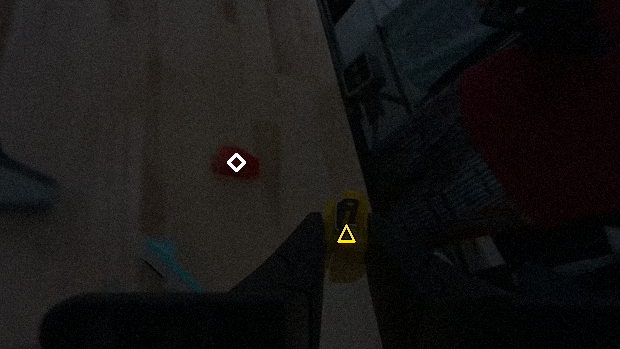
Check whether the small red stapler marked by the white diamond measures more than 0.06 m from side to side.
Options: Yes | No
No
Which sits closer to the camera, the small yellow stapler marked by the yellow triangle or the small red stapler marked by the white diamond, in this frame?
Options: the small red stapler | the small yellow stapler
the small yellow stapler
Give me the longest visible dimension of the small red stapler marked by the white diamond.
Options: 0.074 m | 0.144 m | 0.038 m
0.038 m
